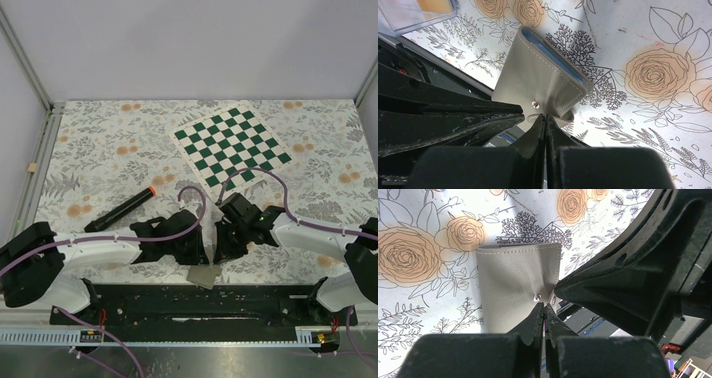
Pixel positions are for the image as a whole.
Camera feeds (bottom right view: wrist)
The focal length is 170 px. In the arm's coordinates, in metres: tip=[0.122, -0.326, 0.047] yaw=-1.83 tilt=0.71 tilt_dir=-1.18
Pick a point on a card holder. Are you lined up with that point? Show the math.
Card holder: pixel (512, 279)
Where the gripper would land, going straight down: (532, 297)
Gap right in the image ~ -0.019 m
Gap up in the image ~ 0.024 m
Image right, in the arm's axes = (cos(yaw), sin(yaw)) = (cos(-1.83), sin(-1.83)) = (-0.256, -0.967)
Image up, in the arm's axes = (-sin(yaw), cos(yaw)) = (0.967, -0.256)
Move = gap right * image right + gap up * image up = -0.019 * (-0.256, -0.967) + 0.024 * (0.967, -0.256) = (0.028, 0.012) m
Target = tip + move = (0.122, -0.326) + (0.028, 0.012) = (0.150, -0.314) m
Length of the move = sqrt(0.028**2 + 0.012**2) = 0.030 m
Lined up (within 0.02 m)? 0.030 >= 0.02, so no
